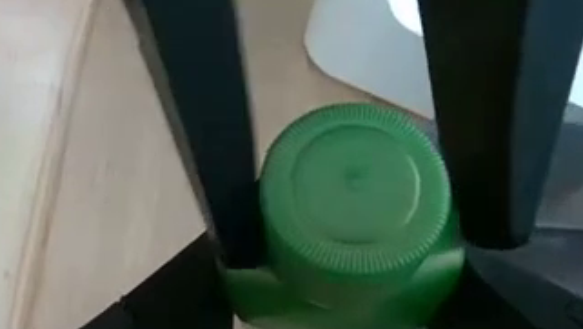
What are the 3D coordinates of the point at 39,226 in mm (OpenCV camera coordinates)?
(-101, 25, 235)

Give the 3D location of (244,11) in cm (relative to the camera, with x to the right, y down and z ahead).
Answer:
(-2.5, -8.1, 31.4)

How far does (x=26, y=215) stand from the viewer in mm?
235

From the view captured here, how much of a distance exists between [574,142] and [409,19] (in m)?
0.084

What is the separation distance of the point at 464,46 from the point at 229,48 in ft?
0.115

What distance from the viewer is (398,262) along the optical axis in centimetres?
7.7

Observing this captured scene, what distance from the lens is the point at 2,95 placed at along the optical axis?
0.839 feet

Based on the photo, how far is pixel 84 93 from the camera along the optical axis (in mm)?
267

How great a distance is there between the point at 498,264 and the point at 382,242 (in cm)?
2.1

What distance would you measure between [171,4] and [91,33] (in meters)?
0.235

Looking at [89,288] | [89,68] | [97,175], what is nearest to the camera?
[89,288]

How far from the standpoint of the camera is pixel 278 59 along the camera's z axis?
1.005 ft

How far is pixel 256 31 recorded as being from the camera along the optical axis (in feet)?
1.019

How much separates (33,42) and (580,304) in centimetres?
26.2

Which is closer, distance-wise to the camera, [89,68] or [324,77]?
[89,68]

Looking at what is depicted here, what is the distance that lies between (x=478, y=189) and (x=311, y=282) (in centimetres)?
2.7

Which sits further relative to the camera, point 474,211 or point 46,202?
point 46,202

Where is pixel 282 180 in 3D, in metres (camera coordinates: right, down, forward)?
(-0.001, 0.002, 0.082)

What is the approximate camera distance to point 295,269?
8.0 centimetres

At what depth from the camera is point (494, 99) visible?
8.0 centimetres

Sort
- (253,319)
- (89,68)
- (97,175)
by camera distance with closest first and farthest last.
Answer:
(253,319) → (97,175) → (89,68)

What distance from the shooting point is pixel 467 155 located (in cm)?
8.4

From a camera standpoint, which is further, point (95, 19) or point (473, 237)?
point (95, 19)
